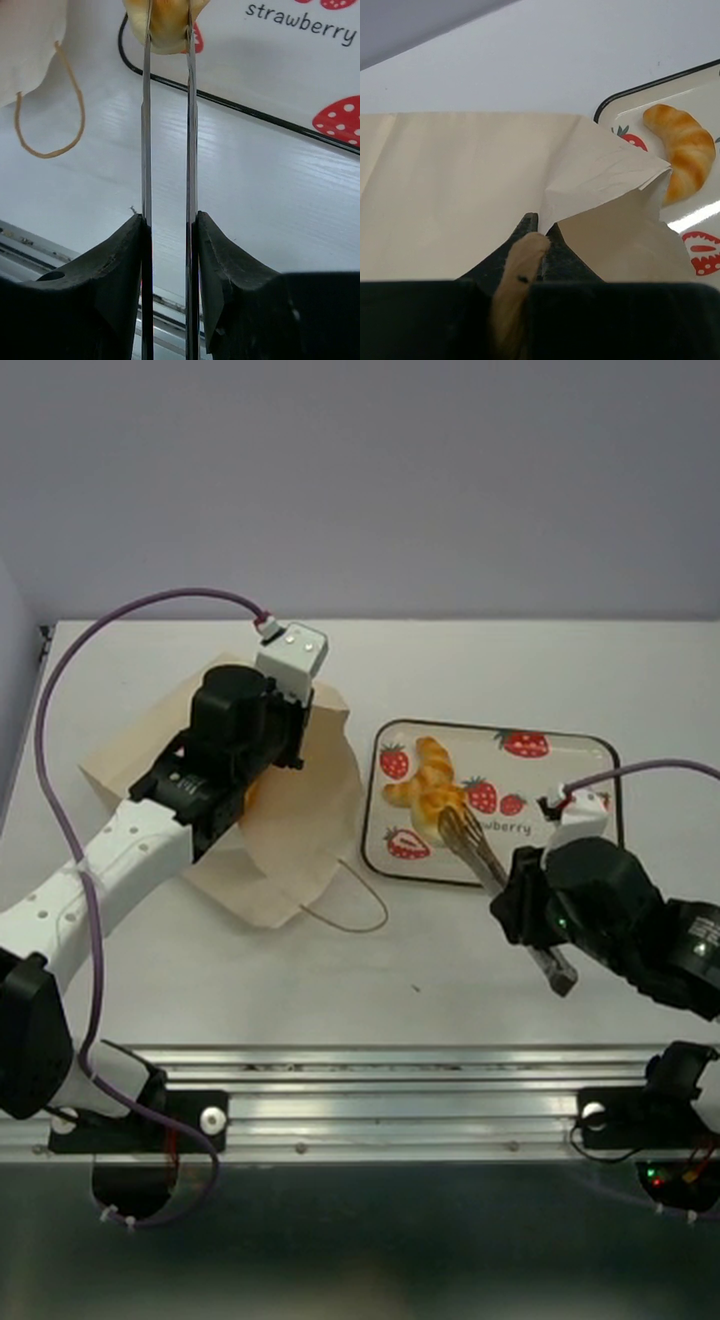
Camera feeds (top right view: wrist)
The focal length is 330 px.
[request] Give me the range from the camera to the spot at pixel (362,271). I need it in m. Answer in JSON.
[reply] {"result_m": 0.357}
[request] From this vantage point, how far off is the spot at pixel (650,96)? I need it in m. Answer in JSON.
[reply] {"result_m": 0.393}
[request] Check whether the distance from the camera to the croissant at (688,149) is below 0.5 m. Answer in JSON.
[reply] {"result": true}
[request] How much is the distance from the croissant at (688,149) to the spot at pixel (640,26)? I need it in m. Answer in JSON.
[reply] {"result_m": 0.207}
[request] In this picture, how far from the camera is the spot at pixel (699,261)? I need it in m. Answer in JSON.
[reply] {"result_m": 0.326}
